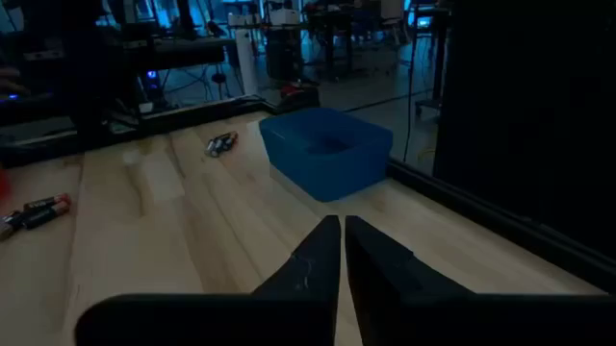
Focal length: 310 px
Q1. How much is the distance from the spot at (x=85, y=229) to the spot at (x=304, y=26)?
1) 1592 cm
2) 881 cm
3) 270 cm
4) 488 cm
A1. 4

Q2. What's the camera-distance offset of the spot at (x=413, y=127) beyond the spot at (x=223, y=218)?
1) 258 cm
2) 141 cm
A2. 1

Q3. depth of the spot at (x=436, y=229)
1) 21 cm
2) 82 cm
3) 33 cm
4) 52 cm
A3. 3

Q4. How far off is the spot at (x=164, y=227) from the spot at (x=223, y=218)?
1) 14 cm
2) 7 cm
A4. 2

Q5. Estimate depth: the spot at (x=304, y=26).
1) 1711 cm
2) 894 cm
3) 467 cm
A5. 3

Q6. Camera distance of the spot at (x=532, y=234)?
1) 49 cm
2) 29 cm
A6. 2

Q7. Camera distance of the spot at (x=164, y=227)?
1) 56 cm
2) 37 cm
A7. 2

